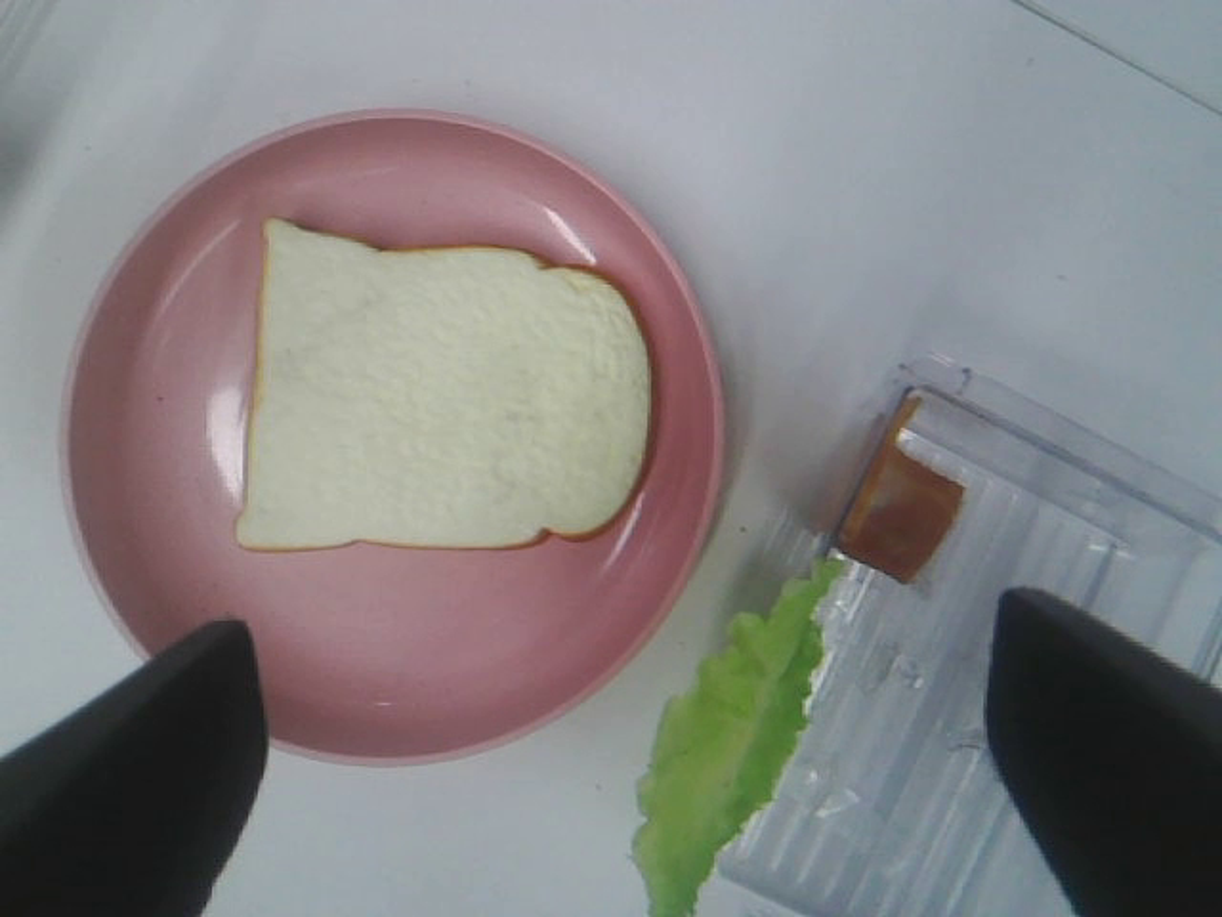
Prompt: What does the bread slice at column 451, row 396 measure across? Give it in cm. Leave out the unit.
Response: 12.6

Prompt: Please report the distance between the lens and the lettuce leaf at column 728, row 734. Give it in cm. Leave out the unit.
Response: 27.3

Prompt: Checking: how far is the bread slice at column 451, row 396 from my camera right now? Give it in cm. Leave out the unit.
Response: 30.8

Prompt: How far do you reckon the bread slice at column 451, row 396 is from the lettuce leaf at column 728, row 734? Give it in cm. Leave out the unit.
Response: 13.4

